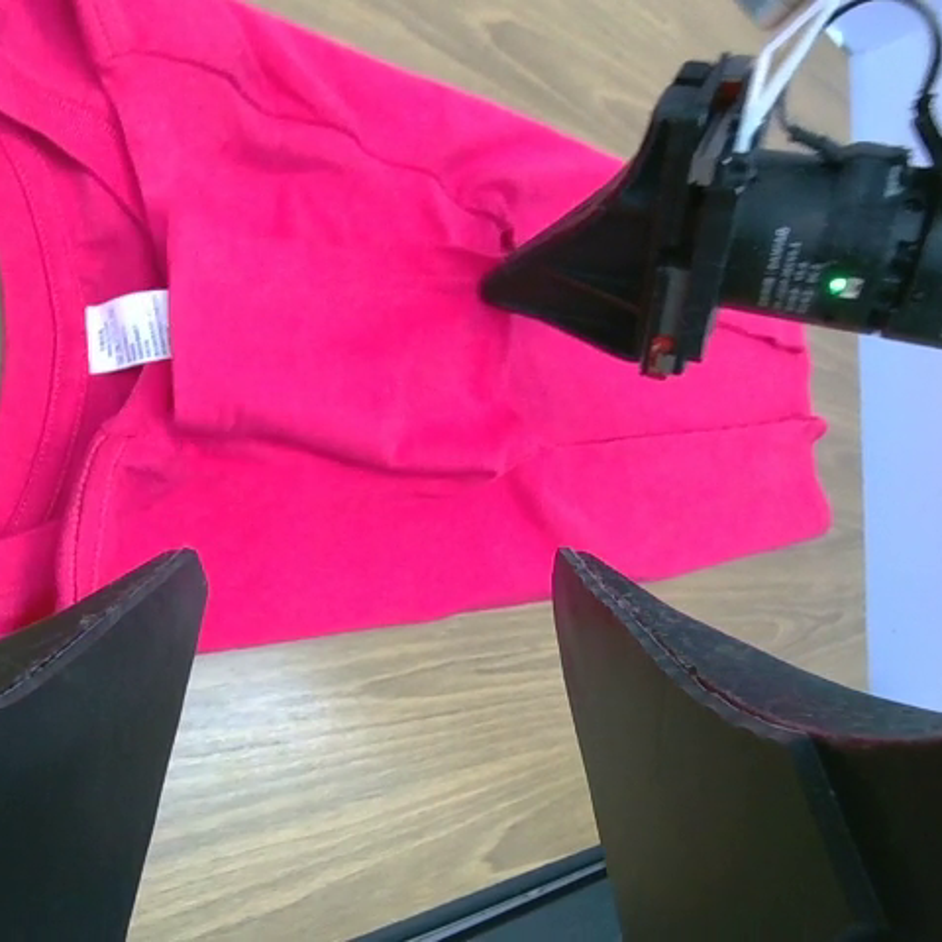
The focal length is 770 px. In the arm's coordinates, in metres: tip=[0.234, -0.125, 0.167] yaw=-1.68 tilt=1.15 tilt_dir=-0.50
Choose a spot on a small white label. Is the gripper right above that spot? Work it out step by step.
Small white label: pixel (130, 328)
Going straight down, the gripper lands at: (99, 569)
Error right in the picture ≈ 0.005 m
Error up in the picture ≈ 0.087 m
Picture right, in the arm's axes = (cos(yaw), sin(yaw)) = (cos(-1.68), sin(-1.68)) = (-0.109, -0.994)
Picture up, in the arm's axes = (-sin(yaw), cos(yaw)) = (0.994, -0.109)
Move = error right * picture right + error up * picture up = 0.005 * (-0.109, -0.994) + 0.087 * (0.994, -0.109) = (0.086, -0.014) m
Goal = tip + move = (0.234, -0.125) + (0.086, -0.014) = (0.320, -0.139) m
Length of the move = sqrt(0.086^2 + (-0.014)^2) = 0.087 m
Lined up (within 0.02 m)? 0.087 >= 0.02, so no
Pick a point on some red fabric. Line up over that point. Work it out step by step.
Red fabric: pixel (373, 446)
Going straight down, the gripper lands at: (99, 569)
Error right in the picture ≈ 0.114 m
Error up in the picture ≈ 0.055 m
Picture right, in the arm's axes = (cos(yaw), sin(yaw)) = (cos(-1.68), sin(-1.68)) = (-0.109, -0.994)
Picture up, in the arm's axes = (-sin(yaw), cos(yaw)) = (0.994, -0.109)
Move = error right * picture right + error up * picture up = 0.114 * (-0.109, -0.994) + 0.055 * (0.994, -0.109) = (0.042, -0.119) m
Goal = tip + move = (0.234, -0.125) + (0.042, -0.119) = (0.276, -0.244) m
Length of the move = sqrt(0.042^2 + (-0.119)^2) = 0.126 m
Already lined up (within 0.02 m)? 0.126 >= 0.02, so no
